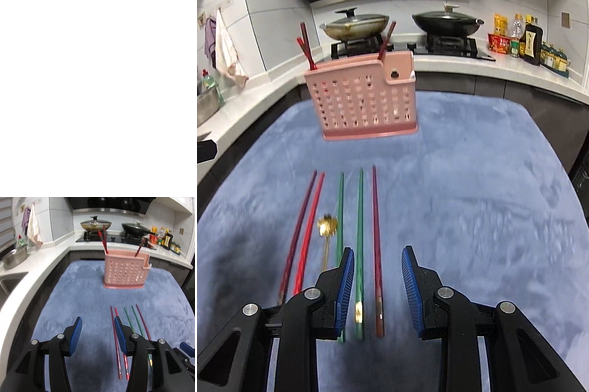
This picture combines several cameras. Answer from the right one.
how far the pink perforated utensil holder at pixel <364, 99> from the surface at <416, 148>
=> 12.1 cm
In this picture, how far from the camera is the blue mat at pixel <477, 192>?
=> 27.7 cm
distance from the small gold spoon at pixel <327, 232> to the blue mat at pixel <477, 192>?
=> 20.7 cm
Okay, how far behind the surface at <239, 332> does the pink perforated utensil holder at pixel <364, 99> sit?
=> 27.9 cm
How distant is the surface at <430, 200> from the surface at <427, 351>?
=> 18.5 cm
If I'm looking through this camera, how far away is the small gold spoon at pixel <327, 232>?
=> 24.5 cm
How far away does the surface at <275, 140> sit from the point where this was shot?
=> 42.4 cm
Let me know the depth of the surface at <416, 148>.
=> 35.0 cm
